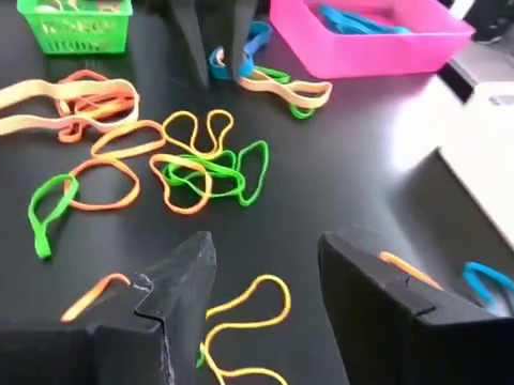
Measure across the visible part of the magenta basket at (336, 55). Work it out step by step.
Physical span ~ 25.8 cm
Edge pixels: (284, 39), (469, 39)
Span in pixels = 469 - 284 = 185 px
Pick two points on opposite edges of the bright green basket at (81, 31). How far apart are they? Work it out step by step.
Physical span ~ 9.8 cm
Edge pixels: (30, 27), (126, 27)
Span in pixels = 126 - 30 = 96 px
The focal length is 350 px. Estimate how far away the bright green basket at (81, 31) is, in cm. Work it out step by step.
Distance from the camera = focal length * physical span / span in pixels = 350 * 9.8 / 96 = 35.7 cm
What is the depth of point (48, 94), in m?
0.349
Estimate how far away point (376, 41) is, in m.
0.433
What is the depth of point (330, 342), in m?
0.253
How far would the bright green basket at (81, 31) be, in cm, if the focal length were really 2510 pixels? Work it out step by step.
Distance from the camera = focal length * physical span / span in pixels = 2510 * 9.8 / 96 = 256.2 cm
